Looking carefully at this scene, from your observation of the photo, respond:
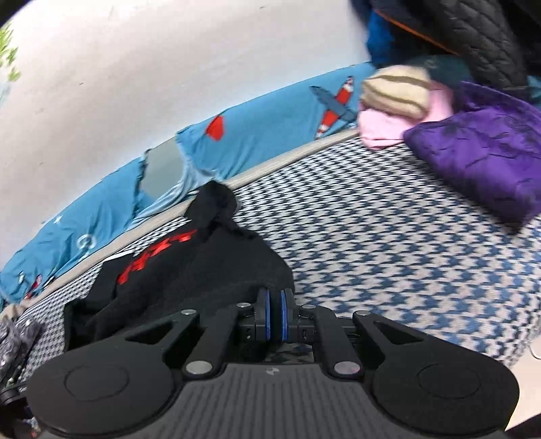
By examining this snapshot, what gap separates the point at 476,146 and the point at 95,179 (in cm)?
86.2

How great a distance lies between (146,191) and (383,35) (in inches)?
27.58

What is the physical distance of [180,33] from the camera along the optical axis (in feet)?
1.562

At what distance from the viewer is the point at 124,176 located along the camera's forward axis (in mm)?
553

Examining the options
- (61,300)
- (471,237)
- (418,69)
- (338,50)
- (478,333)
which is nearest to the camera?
(478,333)

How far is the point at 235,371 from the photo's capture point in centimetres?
5.6

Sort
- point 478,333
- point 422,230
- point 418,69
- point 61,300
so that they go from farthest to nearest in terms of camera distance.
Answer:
point 61,300
point 418,69
point 422,230
point 478,333

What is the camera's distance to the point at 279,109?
0.562m

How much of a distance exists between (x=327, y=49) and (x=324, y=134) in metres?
0.287

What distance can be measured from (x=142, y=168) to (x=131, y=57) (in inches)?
12.89

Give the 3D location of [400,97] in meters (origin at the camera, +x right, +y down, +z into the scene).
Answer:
(0.258, -0.278, 0.407)

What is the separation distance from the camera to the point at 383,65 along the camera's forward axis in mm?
515

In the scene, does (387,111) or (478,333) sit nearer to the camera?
(478,333)

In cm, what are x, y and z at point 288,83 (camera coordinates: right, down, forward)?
(4.3, -41.3, 60.3)

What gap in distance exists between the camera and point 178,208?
0.565 m

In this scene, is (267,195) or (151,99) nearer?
(267,195)

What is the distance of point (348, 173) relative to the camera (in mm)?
422

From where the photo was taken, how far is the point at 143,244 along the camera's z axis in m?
0.520

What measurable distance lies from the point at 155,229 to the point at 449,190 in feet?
1.941

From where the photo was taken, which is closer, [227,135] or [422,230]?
[422,230]

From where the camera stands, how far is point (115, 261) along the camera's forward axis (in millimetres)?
434

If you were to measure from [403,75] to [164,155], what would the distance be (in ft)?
1.906

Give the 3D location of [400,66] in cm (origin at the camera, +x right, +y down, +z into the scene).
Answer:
(28.5, -37.7, 41.6)
